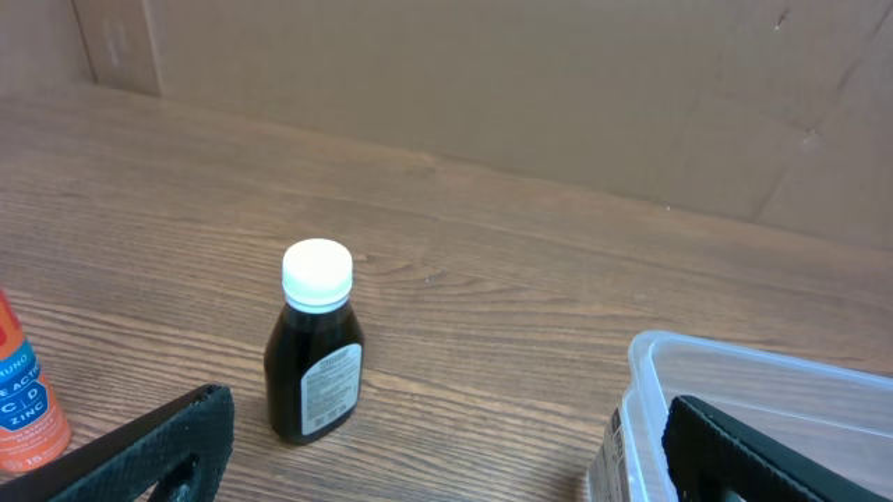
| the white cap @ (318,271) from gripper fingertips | 11.4 centimetres |
